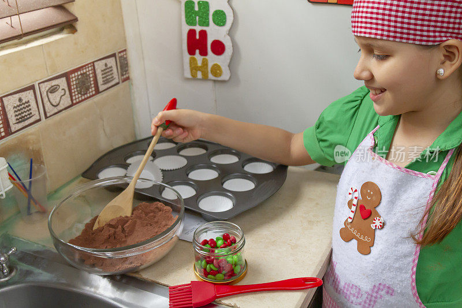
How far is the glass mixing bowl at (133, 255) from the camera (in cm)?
96.2
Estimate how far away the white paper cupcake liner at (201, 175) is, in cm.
118.8
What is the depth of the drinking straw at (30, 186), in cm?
104.3
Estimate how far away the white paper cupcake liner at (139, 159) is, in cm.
127.5
